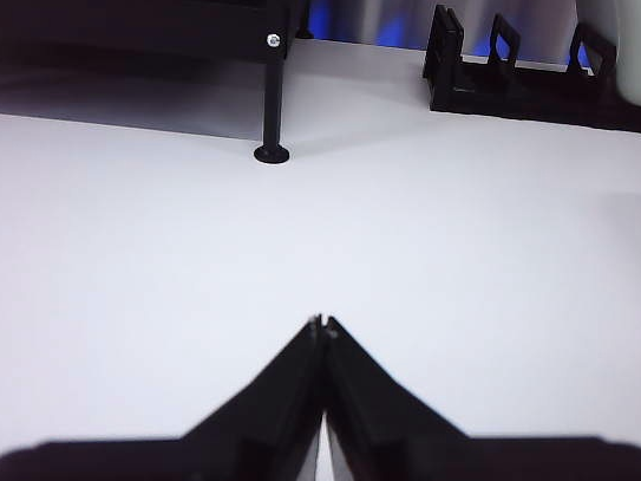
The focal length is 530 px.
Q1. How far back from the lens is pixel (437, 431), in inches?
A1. Close to 3.1 inches.

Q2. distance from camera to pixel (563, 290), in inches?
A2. The camera is 12.9 inches from pixel (563, 290).

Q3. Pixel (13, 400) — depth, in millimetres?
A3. Pixel (13, 400) sits about 235 millimetres away.

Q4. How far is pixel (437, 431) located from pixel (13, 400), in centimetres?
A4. About 21.9 centimetres.

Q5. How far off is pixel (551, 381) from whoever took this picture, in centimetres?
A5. Its depth is about 26.9 centimetres.

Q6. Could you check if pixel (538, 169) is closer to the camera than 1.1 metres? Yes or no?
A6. yes

